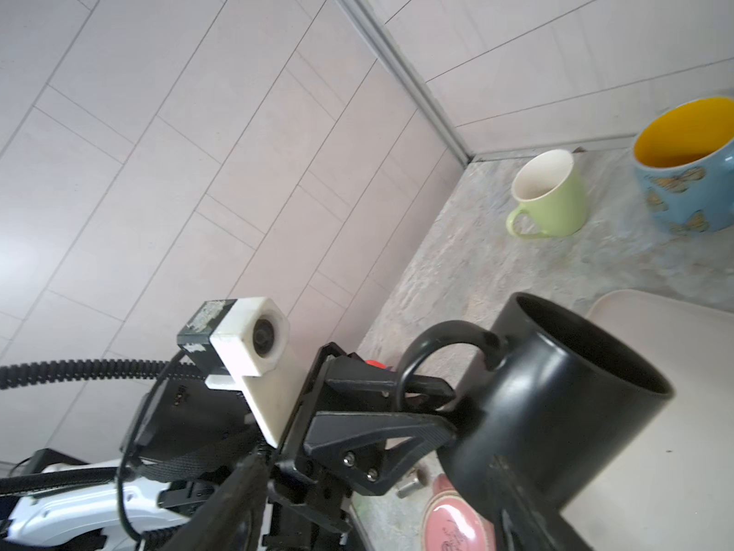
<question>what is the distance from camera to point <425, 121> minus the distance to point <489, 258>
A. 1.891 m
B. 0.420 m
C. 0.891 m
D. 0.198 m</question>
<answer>D. 0.198 m</answer>
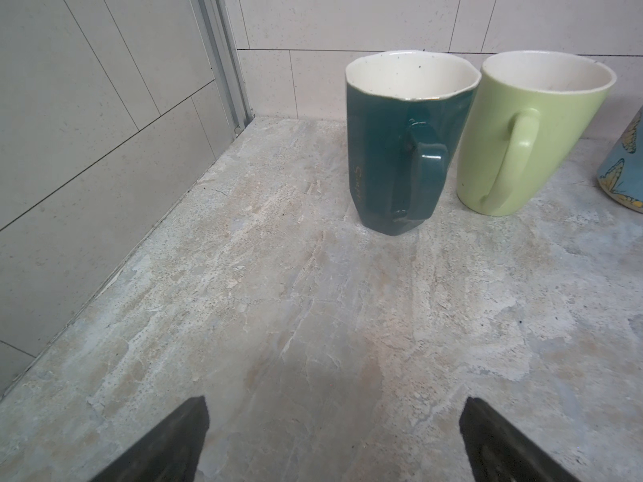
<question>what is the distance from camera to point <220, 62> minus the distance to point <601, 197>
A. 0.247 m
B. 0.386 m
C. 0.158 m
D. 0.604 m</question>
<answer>C. 0.158 m</answer>
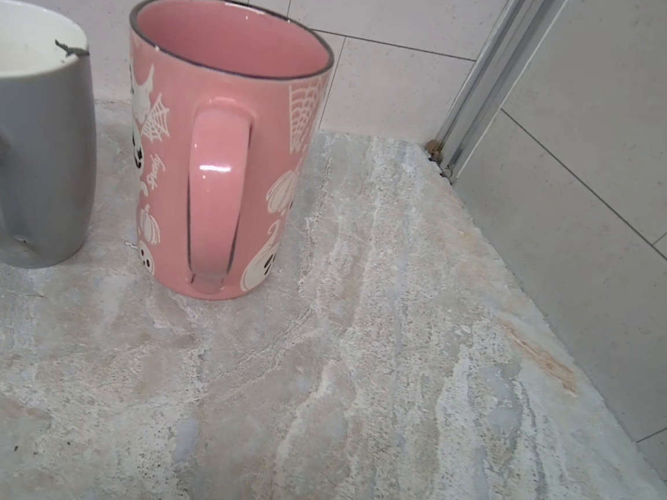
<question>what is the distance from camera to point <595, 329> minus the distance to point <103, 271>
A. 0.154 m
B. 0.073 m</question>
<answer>A. 0.154 m</answer>
